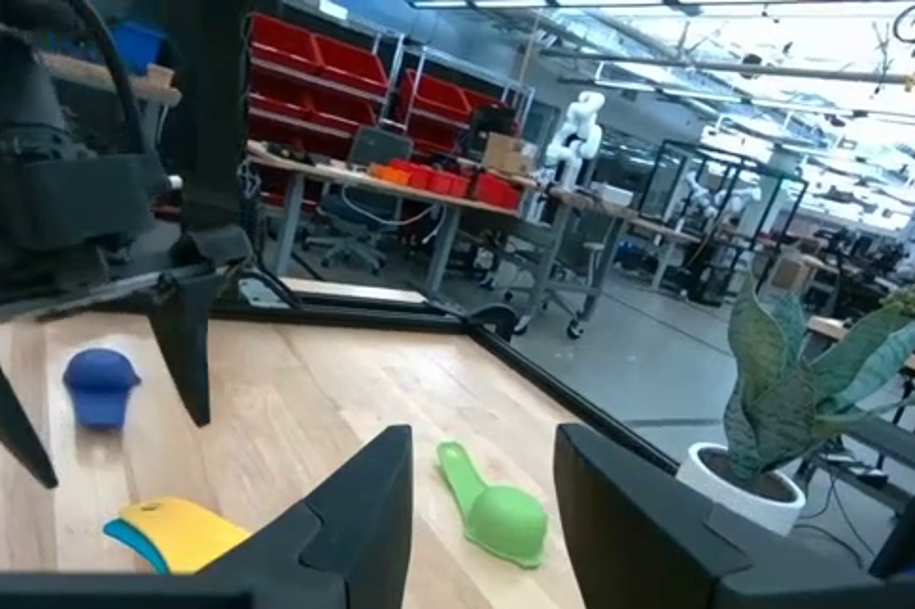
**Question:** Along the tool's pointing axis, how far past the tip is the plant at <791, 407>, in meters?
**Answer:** 0.313 meters.

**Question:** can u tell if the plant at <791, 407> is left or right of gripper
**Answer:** Right.

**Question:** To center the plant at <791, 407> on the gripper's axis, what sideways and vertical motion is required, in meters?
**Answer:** Right by 0.264 meters, down by 0.148 meters.

